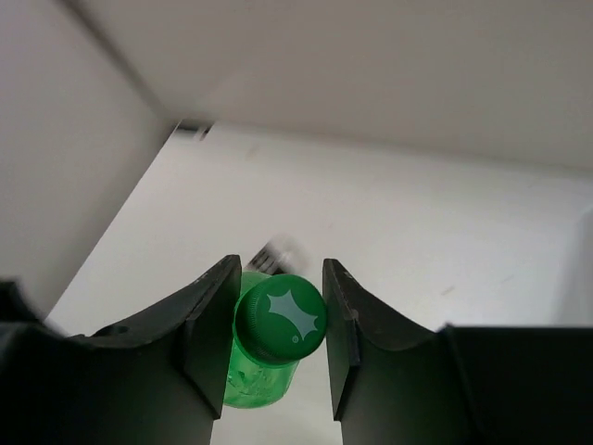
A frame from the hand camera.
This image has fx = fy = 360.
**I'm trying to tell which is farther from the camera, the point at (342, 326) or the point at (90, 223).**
The point at (90, 223).

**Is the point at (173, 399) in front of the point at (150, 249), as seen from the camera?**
Yes.

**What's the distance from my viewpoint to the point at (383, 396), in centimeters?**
Approx. 5.8 cm.

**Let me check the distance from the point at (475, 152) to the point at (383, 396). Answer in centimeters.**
Approx. 58.4 cm.

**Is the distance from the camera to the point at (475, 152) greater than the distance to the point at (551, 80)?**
Yes.

